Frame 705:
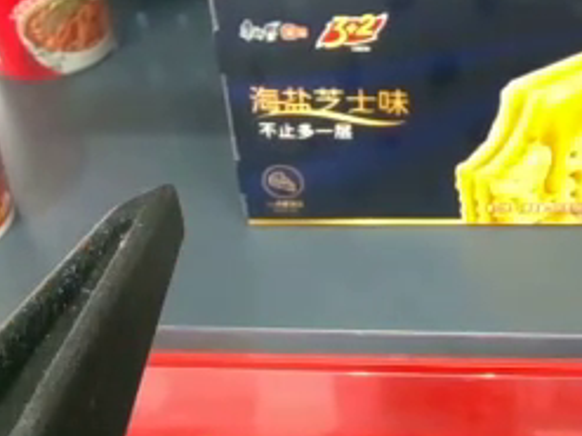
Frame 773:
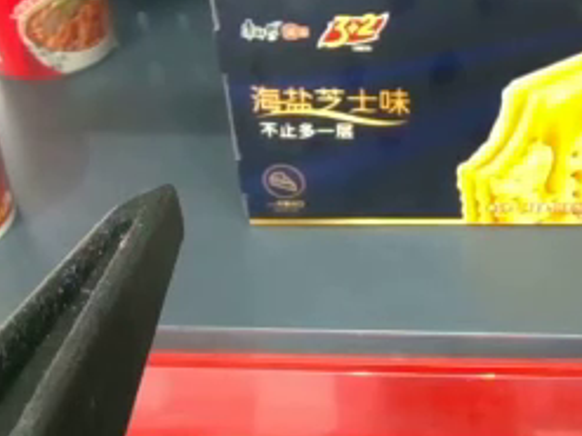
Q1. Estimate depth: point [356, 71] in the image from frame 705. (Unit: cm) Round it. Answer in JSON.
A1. {"estimate_cm": 28}

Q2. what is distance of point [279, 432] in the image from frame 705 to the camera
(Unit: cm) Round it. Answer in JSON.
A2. {"estimate_cm": 28}

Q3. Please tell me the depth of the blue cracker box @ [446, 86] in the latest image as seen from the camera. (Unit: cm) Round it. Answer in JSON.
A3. {"estimate_cm": 28}

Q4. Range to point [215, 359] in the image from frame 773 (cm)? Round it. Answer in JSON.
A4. {"estimate_cm": 28}

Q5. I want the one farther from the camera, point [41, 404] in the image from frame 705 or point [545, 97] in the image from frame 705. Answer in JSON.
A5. {"estimate": "point [545, 97] in the image from frame 705"}

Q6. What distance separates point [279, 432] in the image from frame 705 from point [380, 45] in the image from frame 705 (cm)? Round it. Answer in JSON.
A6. {"estimate_cm": 15}

